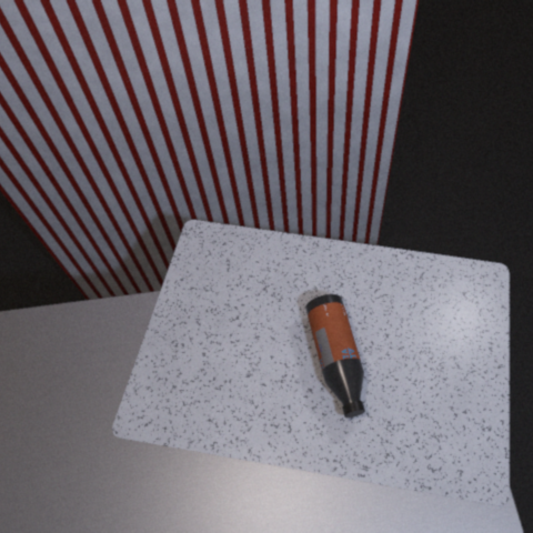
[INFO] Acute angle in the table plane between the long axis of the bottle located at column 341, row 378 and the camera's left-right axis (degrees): 79
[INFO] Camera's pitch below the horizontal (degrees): 59
